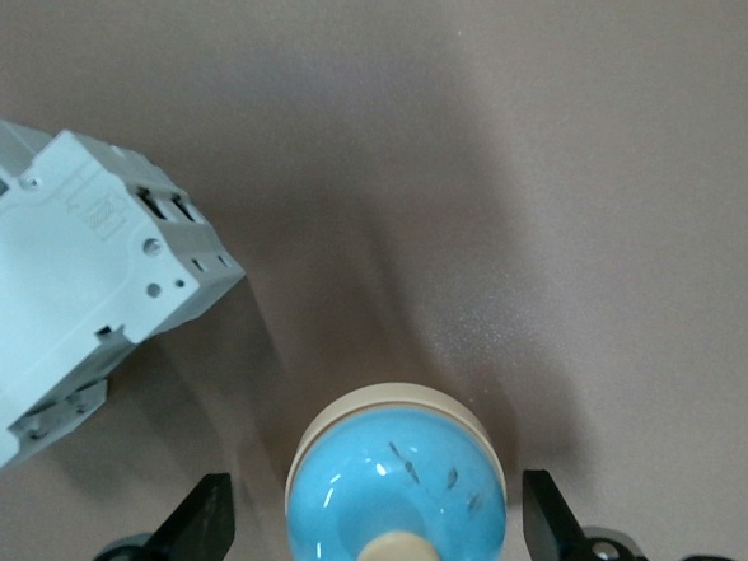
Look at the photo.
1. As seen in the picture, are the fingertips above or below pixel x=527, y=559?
above
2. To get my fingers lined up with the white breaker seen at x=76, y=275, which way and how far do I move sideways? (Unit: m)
left: 0.062 meters
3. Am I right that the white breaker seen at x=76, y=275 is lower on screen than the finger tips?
no
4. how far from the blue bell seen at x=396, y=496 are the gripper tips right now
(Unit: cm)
5.2 centimeters
